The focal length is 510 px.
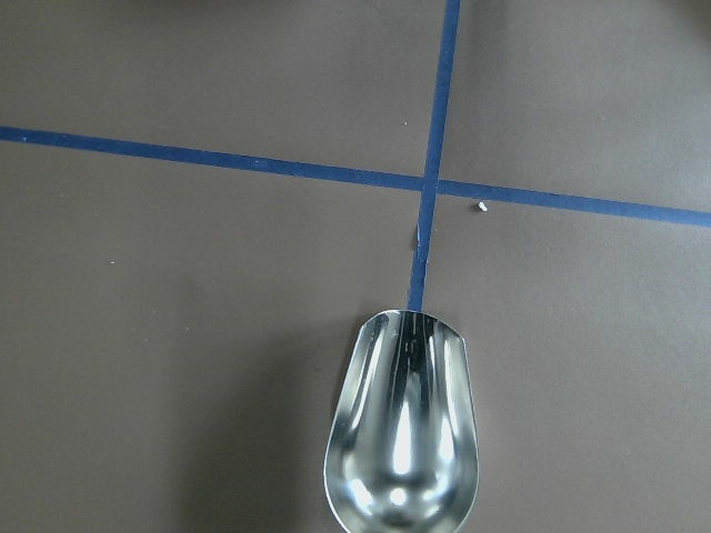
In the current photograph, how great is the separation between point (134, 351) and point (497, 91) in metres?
0.32

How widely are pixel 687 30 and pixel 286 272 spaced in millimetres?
339

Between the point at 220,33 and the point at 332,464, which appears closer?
the point at 332,464

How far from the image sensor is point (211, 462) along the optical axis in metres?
0.36

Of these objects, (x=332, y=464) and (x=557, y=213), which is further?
(x=557, y=213)

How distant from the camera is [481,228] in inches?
14.38

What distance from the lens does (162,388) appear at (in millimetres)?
361

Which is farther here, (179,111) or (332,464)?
(179,111)

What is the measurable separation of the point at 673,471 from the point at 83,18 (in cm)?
53.0

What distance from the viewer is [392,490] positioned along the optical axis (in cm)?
33.4

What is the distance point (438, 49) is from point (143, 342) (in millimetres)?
295

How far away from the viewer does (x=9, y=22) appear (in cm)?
36.4

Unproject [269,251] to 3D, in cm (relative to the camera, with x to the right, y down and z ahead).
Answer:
(-6.2, -0.9, 36.3)

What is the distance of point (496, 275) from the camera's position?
0.36m

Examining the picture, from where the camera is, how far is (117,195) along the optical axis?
363mm

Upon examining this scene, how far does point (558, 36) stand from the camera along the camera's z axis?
0.37m

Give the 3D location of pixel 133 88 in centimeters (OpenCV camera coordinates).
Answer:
(-15.8, -12.5, 36.4)

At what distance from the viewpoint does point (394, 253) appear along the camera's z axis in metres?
0.36

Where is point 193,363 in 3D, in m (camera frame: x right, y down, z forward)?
(-0.115, 0.070, 0.361)

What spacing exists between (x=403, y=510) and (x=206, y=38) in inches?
13.79

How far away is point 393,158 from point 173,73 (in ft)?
0.55
